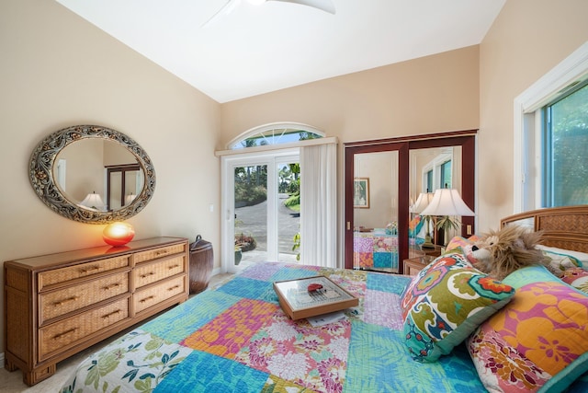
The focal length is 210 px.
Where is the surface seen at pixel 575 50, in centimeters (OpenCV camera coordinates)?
(148, -77, 112)

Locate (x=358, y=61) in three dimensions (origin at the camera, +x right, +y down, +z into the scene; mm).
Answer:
(797, -1662, 2611)

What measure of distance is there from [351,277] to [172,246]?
201 cm

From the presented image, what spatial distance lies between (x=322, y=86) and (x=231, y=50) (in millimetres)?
1260

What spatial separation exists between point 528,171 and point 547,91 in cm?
57

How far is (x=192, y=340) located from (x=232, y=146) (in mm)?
3183

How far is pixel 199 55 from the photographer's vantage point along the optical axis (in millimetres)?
2541

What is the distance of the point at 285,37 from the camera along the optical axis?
7.41ft

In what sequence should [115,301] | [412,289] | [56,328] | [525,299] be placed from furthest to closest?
[115,301] > [56,328] > [412,289] > [525,299]

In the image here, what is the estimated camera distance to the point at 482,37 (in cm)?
220

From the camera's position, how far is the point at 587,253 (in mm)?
1106

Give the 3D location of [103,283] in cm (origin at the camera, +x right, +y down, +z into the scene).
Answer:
(-163, 75, 181)

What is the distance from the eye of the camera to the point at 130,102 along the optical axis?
8.02 ft

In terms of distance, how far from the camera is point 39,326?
147cm

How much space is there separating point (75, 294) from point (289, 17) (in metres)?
2.98

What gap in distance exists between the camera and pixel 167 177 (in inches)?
112

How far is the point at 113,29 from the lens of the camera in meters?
2.19

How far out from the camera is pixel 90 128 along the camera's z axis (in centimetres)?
206

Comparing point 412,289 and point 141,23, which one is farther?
point 141,23

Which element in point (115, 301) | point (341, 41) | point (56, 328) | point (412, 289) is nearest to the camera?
point (412, 289)

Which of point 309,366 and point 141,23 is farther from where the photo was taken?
point 141,23

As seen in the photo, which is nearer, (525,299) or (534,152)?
(525,299)

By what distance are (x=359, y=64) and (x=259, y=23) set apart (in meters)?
1.32
